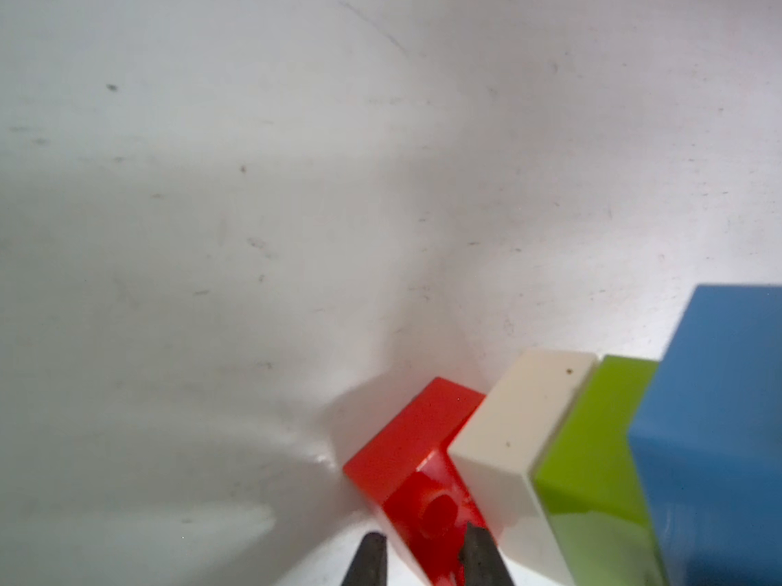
How should the jaws travel relative to themselves to get to the lego seen at x=404, y=473?
left 5 millimeters, up 19 millimeters, forward 2 millimeters
Vertically, in the gripper's view, how far is the green brick seen at x=587, y=484 from the jaws' center line?
up 31 millimeters
Sideways distance, fingertips to the green brick seen at x=587, y=484?
right 25 millimeters
So how far away from us is the green brick seen at x=587, y=484 in this picture?
approximately 71 millimeters
